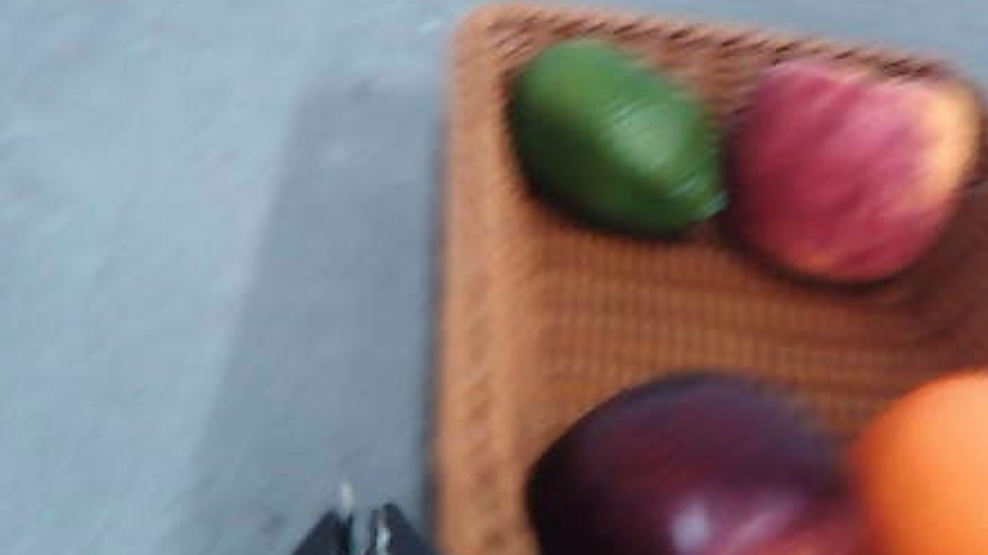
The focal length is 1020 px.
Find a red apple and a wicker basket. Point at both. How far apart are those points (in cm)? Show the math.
Red apple: at (851, 163), depth: about 31.7 cm
Wicker basket: at (565, 314), depth: about 33.0 cm
Offset in the image plane: about 9.7 cm
Depth offset = 33.0 - 31.7 = 1.3 cm
Distance = sqrt(offset in the image plane^2 + depth offset^2) = sqrt(9.7^2 + 1.3^2) = 9.8 cm
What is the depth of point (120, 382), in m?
0.30
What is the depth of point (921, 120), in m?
0.32
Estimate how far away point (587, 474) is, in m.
0.21
